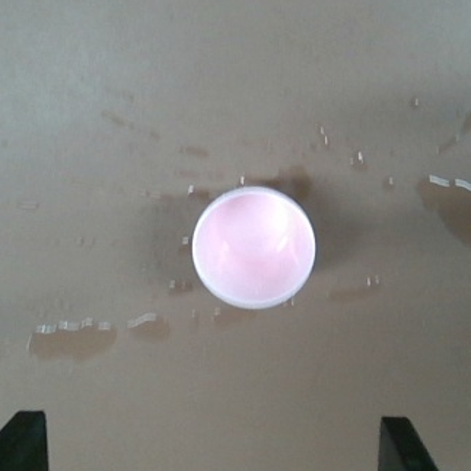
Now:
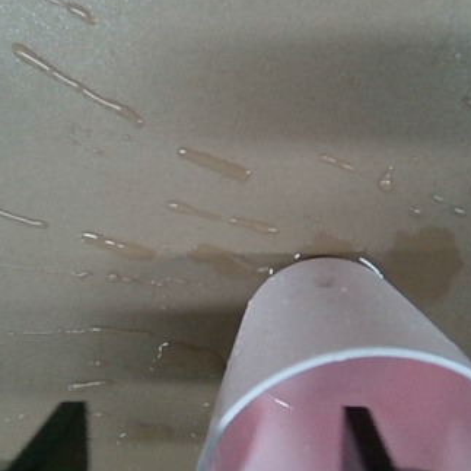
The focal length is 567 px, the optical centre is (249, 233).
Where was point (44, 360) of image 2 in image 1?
[127, 257]
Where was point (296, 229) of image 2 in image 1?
[233, 175]
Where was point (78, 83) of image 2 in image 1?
[129, 125]
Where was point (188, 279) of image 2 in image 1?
[188, 206]
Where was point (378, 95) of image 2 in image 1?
[257, 110]
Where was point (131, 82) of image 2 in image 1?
[151, 121]
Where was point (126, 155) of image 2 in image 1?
[153, 153]
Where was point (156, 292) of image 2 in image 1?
[175, 214]
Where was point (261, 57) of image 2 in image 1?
[204, 102]
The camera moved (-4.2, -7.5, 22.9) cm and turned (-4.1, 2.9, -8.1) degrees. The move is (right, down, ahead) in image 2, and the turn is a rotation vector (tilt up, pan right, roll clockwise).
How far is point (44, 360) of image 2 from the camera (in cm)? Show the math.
In image 1: (127, 257)
Lens distortion: small
Without the rotation = (127, 257) rotated by (4.1, -2.9, 8.1) degrees = (97, 197)
Disparity in y = 197 - 360 = -163 px
Pixels from centre = 197 - 233 = -36 px
Depth = (focal length * move down - pixels from centre * move ahead) / disparity = (567 * (-7.5) - (-36) * 22.9) / (-163) = (-4252.5 - (-824.4)) / (-163) = -3428.1 / (-163) = 21.0 cm
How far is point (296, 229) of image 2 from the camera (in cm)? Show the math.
In image 1: (233, 175)
Lens distortion: small
Without the rotation = (233, 175) rotated by (4.1, -2.9, 8.1) degrees = (215, 130)
Disparity in y = 130 - 229 = -99 px
Pixels from centre = 130 - 233 = -103 px
Depth = (focal length * move down - pixels from centre * move ahead) / disparity = (567 * (-7.5) - (-103) * 22.9) / (-99) = (-4252.5 - (-2358.7)) / (-99) = -1893.8 / (-99) = 19.1 cm
